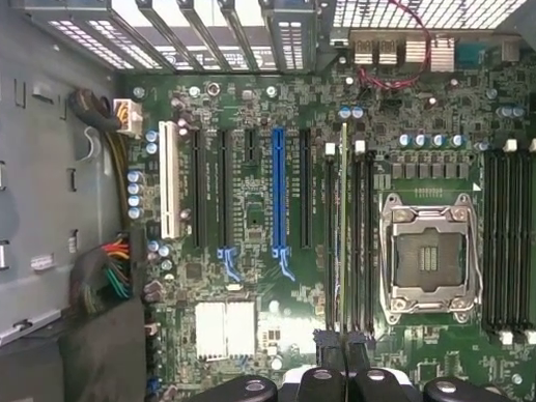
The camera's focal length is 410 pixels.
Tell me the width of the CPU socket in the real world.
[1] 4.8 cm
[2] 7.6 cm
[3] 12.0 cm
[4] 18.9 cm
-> [2]
